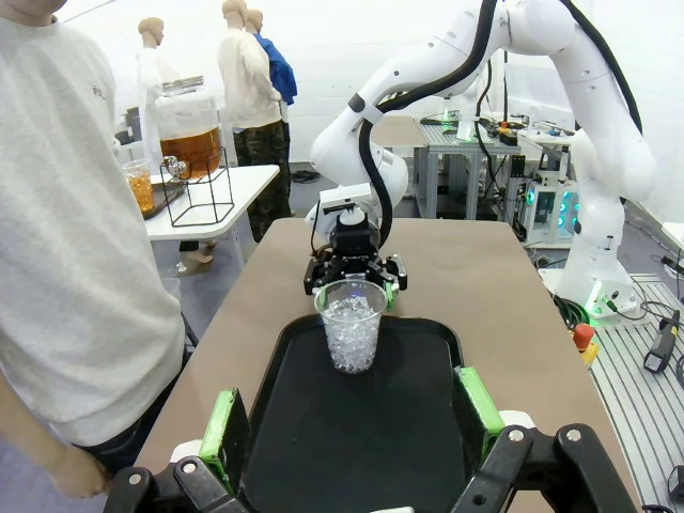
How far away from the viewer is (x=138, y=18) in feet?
11.000

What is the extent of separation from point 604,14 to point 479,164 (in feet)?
9.186

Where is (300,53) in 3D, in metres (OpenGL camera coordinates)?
(-0.536, 2.443, -3.732)

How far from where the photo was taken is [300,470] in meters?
0.389

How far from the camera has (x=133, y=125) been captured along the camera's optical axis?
11.209ft

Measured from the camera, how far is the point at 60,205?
0.344m

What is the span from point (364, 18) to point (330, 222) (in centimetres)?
400.7

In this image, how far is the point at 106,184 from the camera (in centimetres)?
43.8

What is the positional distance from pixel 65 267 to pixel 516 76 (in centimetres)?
258.9

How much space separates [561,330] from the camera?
0.573 m

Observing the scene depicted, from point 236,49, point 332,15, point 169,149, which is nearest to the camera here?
point 169,149

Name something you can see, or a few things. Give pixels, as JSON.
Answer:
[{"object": "lidded glass dispenser", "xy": [189, 112]}]

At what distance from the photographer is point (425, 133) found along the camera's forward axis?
8.324 feet

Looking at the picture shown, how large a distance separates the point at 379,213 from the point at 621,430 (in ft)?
1.869

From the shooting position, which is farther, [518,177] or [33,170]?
[518,177]

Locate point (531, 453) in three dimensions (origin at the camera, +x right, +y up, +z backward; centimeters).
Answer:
(5.0, -4.9, -9.1)

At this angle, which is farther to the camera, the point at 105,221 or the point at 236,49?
the point at 236,49

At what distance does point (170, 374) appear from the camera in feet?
1.841
